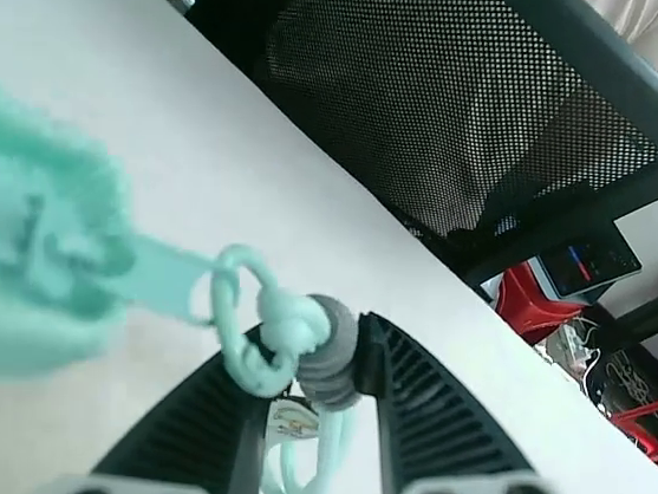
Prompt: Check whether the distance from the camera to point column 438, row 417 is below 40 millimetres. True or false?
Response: false

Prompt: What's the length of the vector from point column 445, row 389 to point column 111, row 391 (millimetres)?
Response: 150 millimetres

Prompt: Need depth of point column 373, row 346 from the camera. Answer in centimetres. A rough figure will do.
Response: 12 centimetres

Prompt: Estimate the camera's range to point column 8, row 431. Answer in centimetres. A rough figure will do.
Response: 18 centimetres

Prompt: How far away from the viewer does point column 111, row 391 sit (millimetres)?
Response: 208 millimetres

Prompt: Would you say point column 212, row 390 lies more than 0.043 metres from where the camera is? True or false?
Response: true

